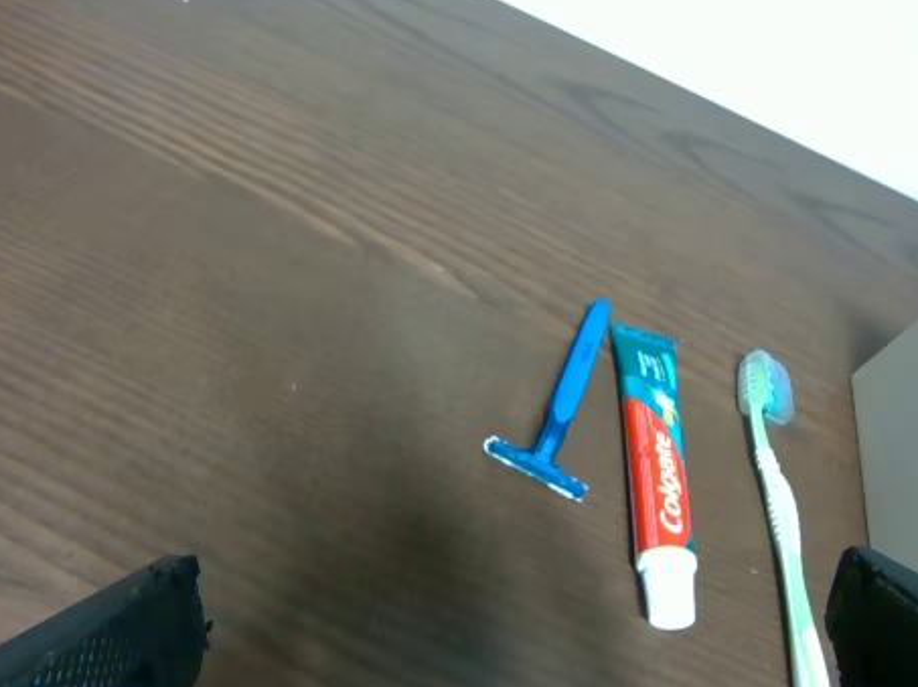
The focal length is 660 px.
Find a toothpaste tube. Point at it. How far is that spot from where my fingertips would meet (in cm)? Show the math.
Where the fingertips would meet: at (496, 589), depth ~ 9.5 cm
Toothpaste tube: at (645, 351), depth ~ 31.6 cm
Forward = object depth - fingertip depth = 31.6 - 9.5 = 22.1 cm
Right of the fingertips ~ 6.9 cm
Down from the fingertips ~ -3.6 cm
Straight-line distance = sqrt(forward**2 + right**2 + down**2) = sqrt(22.1**2 + 6.9**2 + (-3.6)**2) = 23.4 cm
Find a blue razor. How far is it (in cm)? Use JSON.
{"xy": [531, 463], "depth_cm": 26.1}
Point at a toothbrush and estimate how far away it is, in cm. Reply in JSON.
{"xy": [767, 402], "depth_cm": 32.4}
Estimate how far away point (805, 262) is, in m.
0.445
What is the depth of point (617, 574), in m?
0.249
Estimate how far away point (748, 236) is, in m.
0.440
